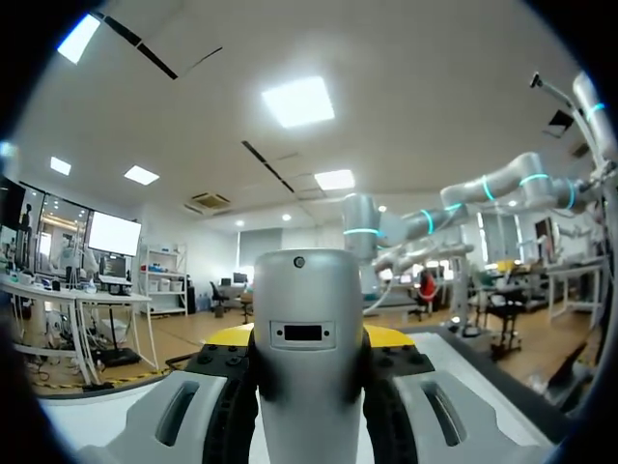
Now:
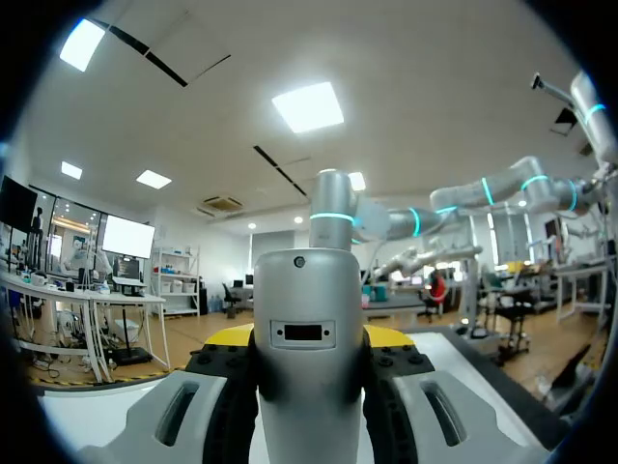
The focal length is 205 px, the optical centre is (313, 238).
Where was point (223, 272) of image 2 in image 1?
[211, 270]
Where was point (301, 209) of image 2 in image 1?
[289, 206]
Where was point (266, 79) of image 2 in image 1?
[256, 73]
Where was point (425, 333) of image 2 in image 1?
[421, 333]
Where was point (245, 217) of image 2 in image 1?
[233, 215]
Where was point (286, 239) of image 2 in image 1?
[274, 237]
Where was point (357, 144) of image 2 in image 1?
[347, 141]
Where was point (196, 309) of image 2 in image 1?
[184, 308]
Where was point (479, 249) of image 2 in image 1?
[470, 248]
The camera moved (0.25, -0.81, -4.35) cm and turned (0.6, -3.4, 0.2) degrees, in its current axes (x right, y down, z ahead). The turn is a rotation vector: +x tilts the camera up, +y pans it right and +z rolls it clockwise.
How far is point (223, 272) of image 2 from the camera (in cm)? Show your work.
In image 1: (211, 270)
Lens distortion: too large to triangulate
Depth: about 554.5 cm
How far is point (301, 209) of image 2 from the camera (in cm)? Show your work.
In image 1: (289, 206)
Lens distortion: small
Without the rotation = (289, 206) rotated by (-0.6, 3.4, -0.2) degrees = (301, 208)
Parallax in y = 208 - 209 = -1 px, too small to triangulate
Depth: about 450.2 cm
